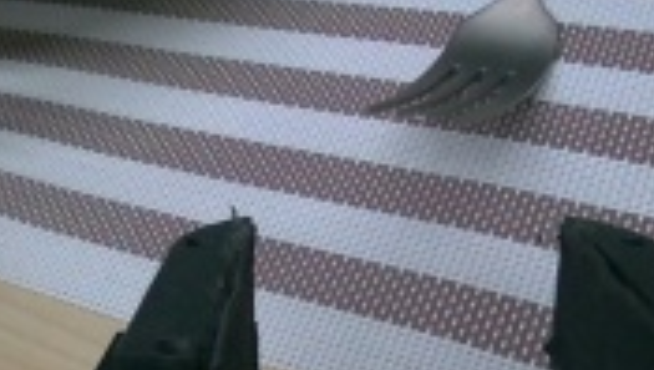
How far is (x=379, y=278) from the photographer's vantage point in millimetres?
154

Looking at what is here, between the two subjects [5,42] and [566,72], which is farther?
[5,42]

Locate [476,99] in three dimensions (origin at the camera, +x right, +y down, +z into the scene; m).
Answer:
(0.031, -0.018, 0.170)

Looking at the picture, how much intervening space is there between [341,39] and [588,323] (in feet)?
0.398

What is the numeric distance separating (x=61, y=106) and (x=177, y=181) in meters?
0.048

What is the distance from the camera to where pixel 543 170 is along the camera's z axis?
0.158 meters

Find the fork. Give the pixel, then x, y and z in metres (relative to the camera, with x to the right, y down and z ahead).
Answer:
(517, 20), at (0.042, -0.036, 0.181)

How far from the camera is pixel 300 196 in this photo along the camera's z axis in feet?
0.560

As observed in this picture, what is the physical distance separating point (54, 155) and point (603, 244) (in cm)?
14.7

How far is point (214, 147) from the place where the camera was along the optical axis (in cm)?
18.6

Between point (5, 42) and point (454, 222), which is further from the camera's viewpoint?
point (5, 42)

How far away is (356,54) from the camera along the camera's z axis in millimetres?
191

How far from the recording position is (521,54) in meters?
0.174

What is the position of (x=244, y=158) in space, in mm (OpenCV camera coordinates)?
(-18, -6, 181)

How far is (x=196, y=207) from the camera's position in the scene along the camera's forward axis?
0.580 feet

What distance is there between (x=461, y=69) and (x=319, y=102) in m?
0.033

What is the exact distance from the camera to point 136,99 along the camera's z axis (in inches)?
8.00
